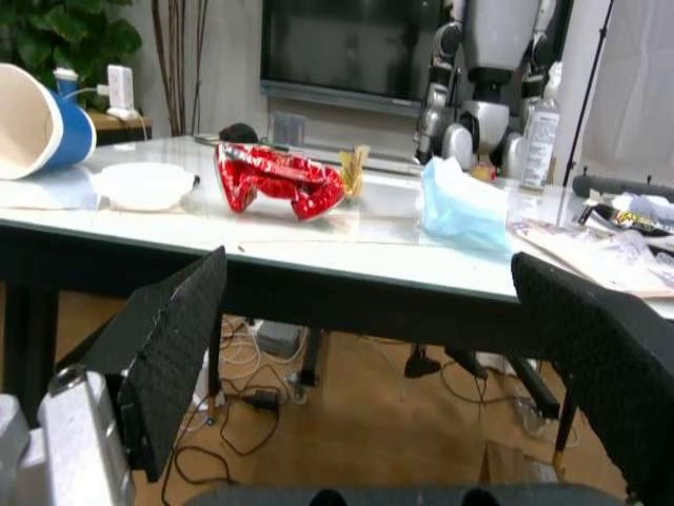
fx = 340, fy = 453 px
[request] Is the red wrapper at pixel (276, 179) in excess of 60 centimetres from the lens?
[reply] no
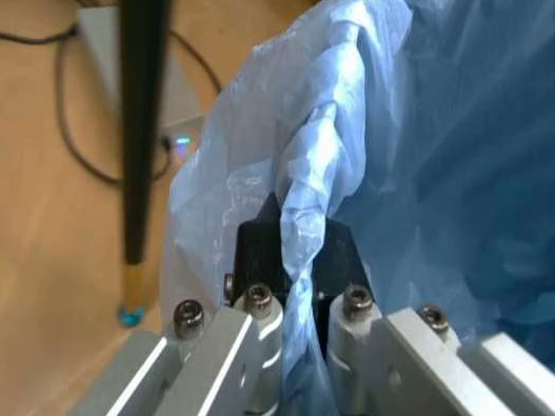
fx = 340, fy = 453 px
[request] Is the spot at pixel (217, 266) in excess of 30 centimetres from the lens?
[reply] no
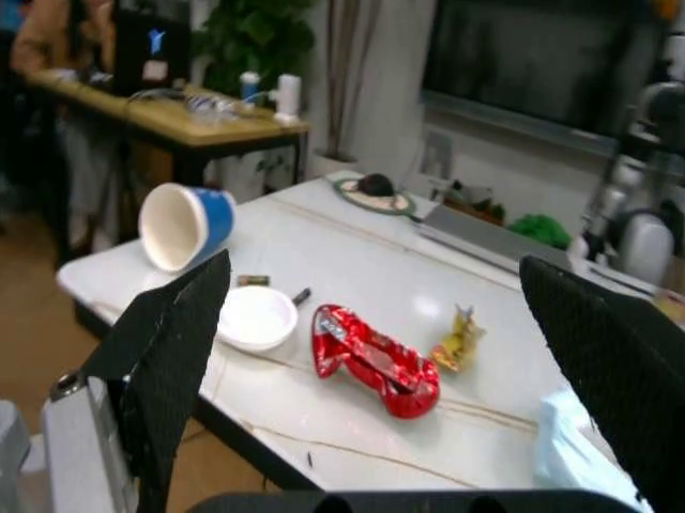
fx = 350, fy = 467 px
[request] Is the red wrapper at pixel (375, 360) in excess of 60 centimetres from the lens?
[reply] no
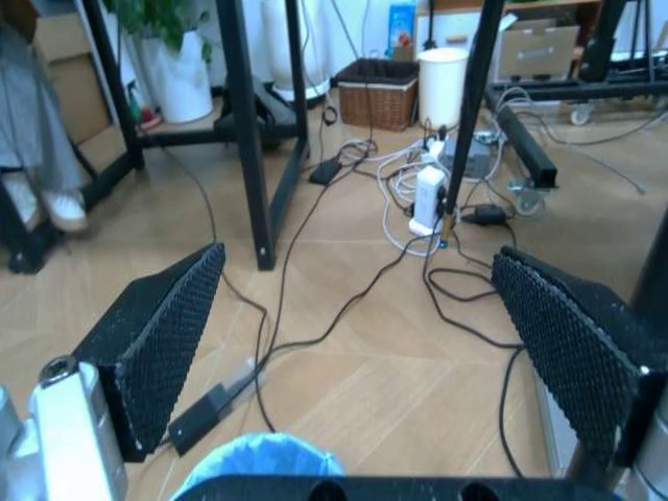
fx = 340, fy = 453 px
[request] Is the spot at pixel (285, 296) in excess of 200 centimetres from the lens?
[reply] no
